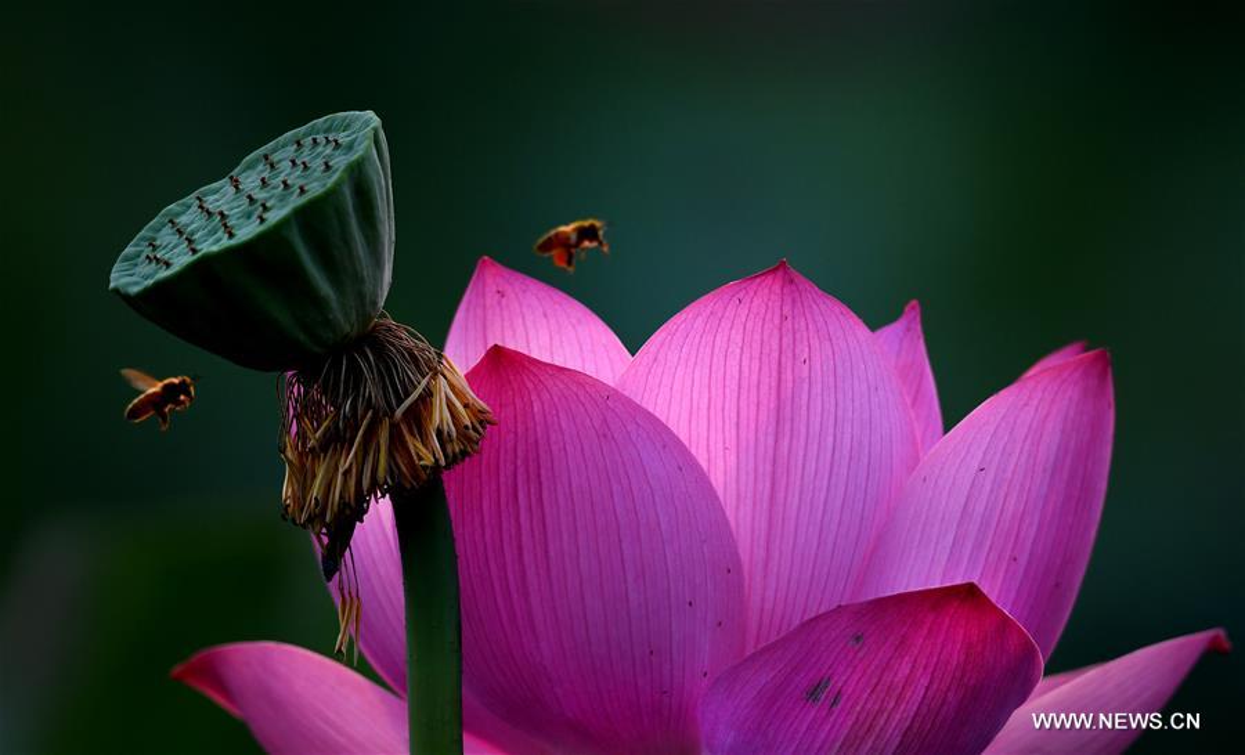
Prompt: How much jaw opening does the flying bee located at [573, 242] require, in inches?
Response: roughly 0.4 inches

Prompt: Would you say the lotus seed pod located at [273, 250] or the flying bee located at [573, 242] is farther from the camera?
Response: That's the flying bee.

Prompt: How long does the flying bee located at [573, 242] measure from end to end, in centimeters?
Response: I'd put the flying bee located at [573, 242] at 1.6 centimeters.

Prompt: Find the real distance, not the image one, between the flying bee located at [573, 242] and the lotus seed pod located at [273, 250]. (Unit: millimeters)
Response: Roughly 136 millimeters.

